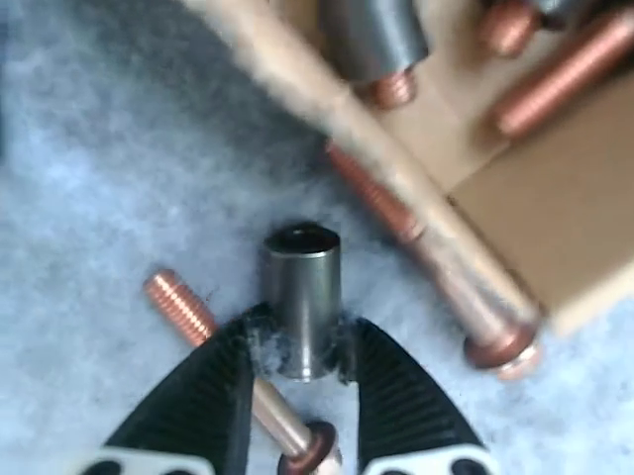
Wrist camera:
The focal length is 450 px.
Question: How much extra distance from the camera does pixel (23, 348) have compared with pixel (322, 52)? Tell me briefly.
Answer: The depth gap between pixel (322, 52) and the farther pixel (23, 348) is 2.8 cm.

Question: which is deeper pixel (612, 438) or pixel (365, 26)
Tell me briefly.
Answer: Between pixel (612, 438) and pixel (365, 26), the greater distance from the camera belongs to pixel (612, 438).

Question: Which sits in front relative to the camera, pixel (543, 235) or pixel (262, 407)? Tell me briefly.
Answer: Between pixel (543, 235) and pixel (262, 407), the one closer to the camera is pixel (543, 235).

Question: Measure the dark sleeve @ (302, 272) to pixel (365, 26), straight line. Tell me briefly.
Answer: Measured point to point, the dark sleeve @ (302, 272) and pixel (365, 26) are 5.1 cm apart.

